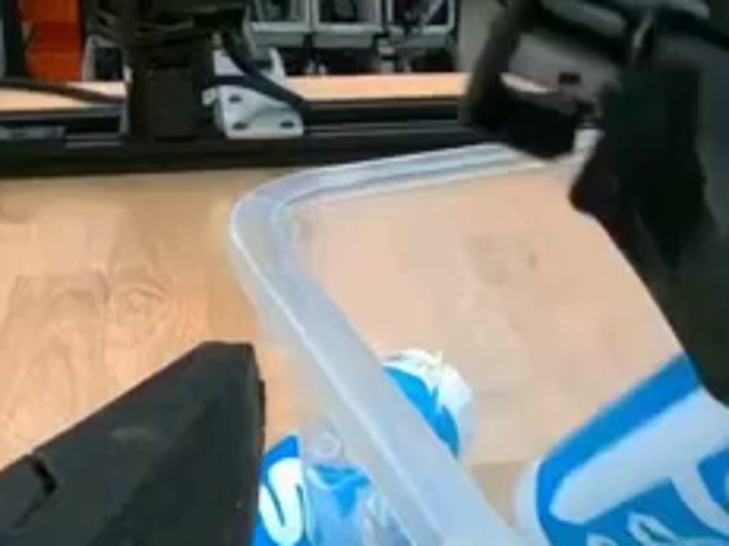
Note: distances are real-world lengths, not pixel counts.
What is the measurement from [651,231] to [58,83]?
0.62 meters

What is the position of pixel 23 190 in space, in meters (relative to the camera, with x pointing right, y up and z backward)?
(-0.202, 0.050, -0.618)

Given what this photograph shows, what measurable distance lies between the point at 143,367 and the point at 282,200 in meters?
0.20

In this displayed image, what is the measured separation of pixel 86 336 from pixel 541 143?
275mm

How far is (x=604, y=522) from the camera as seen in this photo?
0.25 metres

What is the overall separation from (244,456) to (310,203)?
0.20 metres

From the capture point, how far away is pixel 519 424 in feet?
1.22

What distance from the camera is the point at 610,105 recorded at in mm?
242

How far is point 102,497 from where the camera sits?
70 mm

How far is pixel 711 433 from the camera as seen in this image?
0.22 meters

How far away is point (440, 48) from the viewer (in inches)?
94.42

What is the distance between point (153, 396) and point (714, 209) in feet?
0.52

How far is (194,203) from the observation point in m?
0.61

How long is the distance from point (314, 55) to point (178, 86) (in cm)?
180.0

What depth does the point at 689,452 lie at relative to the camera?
226 mm

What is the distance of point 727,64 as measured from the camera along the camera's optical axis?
0.23 meters

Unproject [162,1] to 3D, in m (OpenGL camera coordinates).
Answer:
(-0.117, 0.159, -0.593)

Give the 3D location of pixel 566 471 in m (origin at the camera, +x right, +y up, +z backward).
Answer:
(0.051, -0.049, -0.258)
